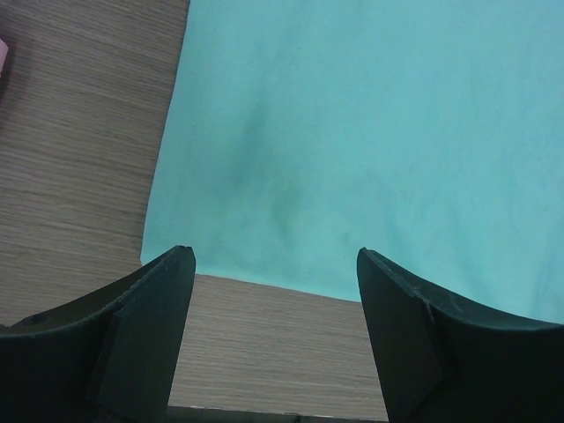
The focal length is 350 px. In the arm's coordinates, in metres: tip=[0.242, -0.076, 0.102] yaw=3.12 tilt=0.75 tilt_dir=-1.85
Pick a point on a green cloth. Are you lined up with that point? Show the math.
Green cloth: at (394, 128)
Where the gripper would land, going straight down: (245, 220)
Offset right in the picture ≈ 0.108 m
Offset up in the picture ≈ 0.063 m
Picture right, in the arm's axes = (cos(yaw), sin(yaw)) = (cos(3.12), sin(3.12)) = (-1.000, 0.022)
Picture up, in the arm's axes = (-sin(yaw), cos(yaw)) = (-0.022, -1.000)
Move = offset right × picture right + offset up × picture up = 0.108 × (-1.000, 0.022) + 0.063 × (-0.022, -1.000) = (-0.109, -0.061) m
Target = tip + move = (0.242, -0.076) + (-0.109, -0.061) = (0.133, -0.137) m
Length of the move = √((-0.109)² + (-0.061)²) = 0.125 m
Lined up (within 0.02 m)? 0.125 ≥ 0.02, so no
